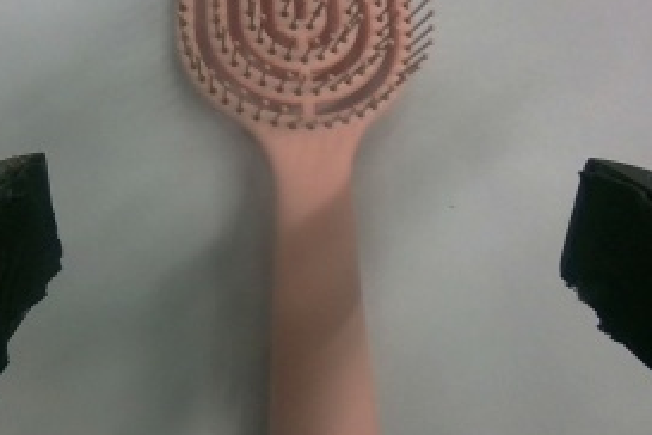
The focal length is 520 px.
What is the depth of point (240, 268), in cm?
15.3
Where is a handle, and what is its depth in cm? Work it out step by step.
Position in the image: (321, 364)
Edges: (274, 294), (360, 293)
Size in the image = sqrt((360 - 274)**2 + (294 - 293)**2) = 86 px
Real size ~ 2.2 cm
Depth = focal length * real size / size in the image = 520 * 2.2 / 86 = 13.3 cm
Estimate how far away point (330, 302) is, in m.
0.128
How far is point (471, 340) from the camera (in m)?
0.155
